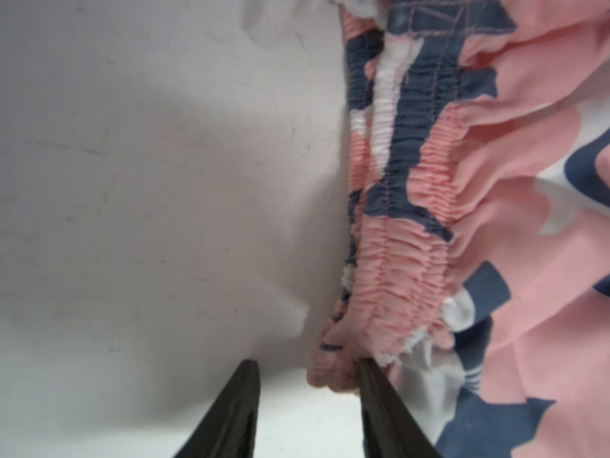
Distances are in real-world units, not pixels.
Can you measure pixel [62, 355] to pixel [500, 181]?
About 0.149 m.
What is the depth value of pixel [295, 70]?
I'd say 0.078 m.
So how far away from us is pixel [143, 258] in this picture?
0.080 m from the camera.
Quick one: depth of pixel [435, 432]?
Around 0.089 m.
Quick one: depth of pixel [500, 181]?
Roughly 0.084 m from the viewpoint.
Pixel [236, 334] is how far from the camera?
It's roughly 0.092 m from the lens.
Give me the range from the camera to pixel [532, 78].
Somewhere near 0.077 m.
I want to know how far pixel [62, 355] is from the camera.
Close to 0.080 m.
